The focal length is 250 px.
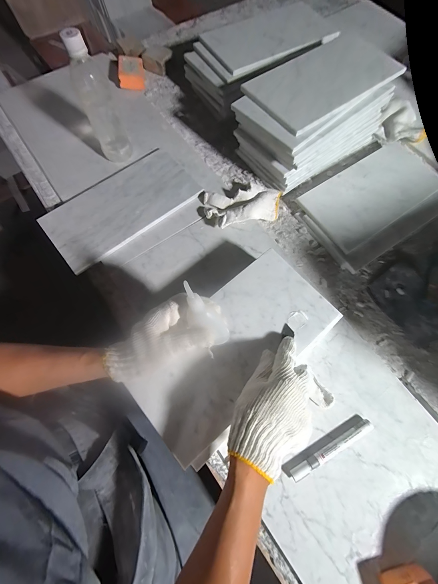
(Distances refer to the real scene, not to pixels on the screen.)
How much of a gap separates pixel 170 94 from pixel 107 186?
0.346 m

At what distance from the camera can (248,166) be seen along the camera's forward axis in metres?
0.560

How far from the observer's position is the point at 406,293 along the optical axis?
471 mm

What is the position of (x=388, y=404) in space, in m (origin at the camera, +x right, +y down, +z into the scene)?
(0.277, 0.183, 0.400)

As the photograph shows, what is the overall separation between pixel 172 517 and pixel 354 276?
52.9 centimetres

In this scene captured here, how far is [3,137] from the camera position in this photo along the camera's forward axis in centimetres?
60.9

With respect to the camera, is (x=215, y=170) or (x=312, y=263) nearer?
(x=312, y=263)

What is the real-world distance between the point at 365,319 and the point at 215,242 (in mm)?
320

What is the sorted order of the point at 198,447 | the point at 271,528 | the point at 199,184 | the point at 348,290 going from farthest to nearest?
the point at 199,184 > the point at 348,290 > the point at 271,528 > the point at 198,447

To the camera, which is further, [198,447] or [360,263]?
[360,263]

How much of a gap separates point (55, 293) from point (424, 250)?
5.309 feet

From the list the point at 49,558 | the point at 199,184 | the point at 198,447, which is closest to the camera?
the point at 49,558

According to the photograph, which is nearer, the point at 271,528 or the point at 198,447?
the point at 198,447

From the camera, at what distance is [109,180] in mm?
529

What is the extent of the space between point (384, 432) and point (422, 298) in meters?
0.258

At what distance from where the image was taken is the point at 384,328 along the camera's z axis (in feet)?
1.479

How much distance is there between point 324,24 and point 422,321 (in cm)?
75.0

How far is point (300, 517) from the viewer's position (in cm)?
34.6

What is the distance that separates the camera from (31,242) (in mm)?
1334

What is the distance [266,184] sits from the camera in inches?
21.59

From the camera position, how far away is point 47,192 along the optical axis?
538 millimetres

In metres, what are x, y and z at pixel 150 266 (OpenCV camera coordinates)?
(-0.131, -0.048, 0.469)

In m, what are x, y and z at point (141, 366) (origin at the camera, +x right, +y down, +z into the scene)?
(-0.088, 0.085, 0.279)
